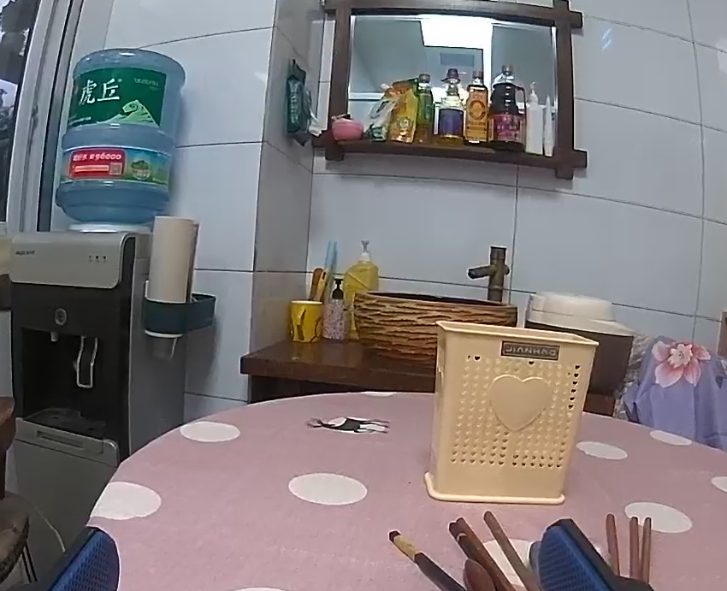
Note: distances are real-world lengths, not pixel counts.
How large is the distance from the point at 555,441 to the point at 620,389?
0.668 metres

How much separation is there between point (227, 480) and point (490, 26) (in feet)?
4.931

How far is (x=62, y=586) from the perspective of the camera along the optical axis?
7.1cm

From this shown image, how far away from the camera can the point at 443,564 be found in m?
0.330

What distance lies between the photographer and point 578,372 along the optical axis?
1.421 ft

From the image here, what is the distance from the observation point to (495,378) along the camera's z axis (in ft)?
1.423

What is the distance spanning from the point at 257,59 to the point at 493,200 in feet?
2.435

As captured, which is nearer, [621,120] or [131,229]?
[131,229]

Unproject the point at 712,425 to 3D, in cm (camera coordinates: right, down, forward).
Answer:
(70.6, 22.7, 86.0)

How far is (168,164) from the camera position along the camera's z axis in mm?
1083

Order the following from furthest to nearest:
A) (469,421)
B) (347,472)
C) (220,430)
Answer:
(220,430) → (347,472) → (469,421)

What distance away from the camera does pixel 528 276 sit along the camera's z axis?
4.740ft

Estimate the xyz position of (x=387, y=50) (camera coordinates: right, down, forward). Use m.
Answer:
(0.081, -0.762, 1.499)

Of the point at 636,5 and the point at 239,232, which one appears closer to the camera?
the point at 239,232

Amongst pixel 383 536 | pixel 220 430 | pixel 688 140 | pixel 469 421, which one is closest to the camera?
pixel 383 536

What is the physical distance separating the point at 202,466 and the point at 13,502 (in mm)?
310

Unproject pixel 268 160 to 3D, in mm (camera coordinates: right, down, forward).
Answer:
(-214, -319, 1187)

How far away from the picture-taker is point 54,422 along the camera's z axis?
95.6 cm

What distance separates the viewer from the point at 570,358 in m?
0.432

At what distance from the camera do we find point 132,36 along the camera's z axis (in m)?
1.195

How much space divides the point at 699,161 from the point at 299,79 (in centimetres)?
118.1

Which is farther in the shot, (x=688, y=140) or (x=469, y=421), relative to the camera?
(x=688, y=140)

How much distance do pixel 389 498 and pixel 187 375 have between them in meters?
0.873
